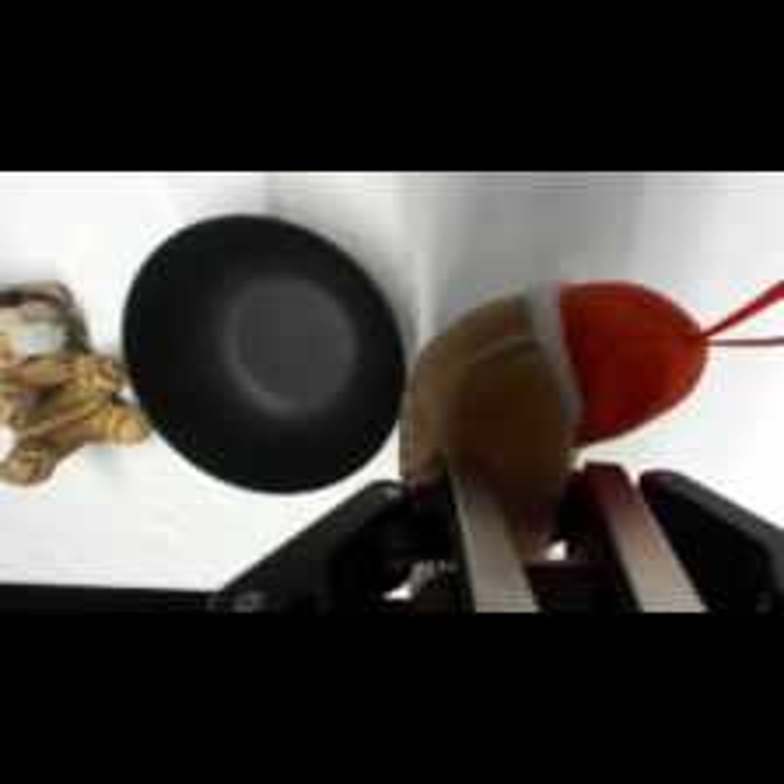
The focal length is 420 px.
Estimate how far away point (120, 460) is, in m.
0.358
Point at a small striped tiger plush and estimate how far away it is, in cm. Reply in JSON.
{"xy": [57, 397], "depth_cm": 29.9}
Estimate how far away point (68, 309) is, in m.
0.312
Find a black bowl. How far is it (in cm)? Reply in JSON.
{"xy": [260, 348], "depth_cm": 30.6}
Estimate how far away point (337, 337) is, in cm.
29.8
